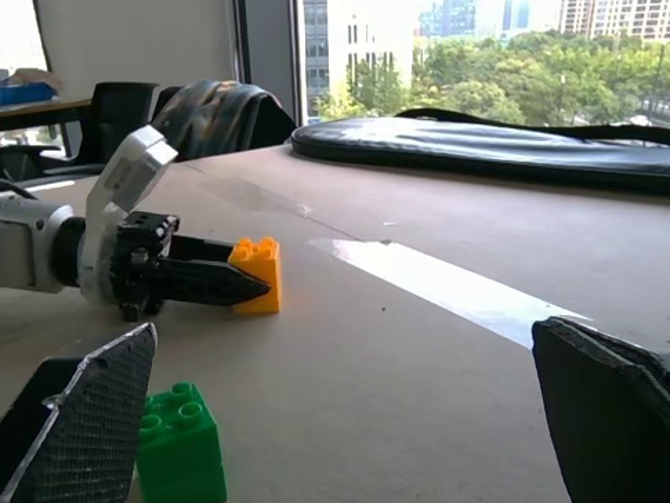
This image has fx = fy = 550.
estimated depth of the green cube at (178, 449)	195 millimeters
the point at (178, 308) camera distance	361 millimeters
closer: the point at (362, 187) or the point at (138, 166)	the point at (138, 166)
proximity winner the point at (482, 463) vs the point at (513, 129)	the point at (482, 463)
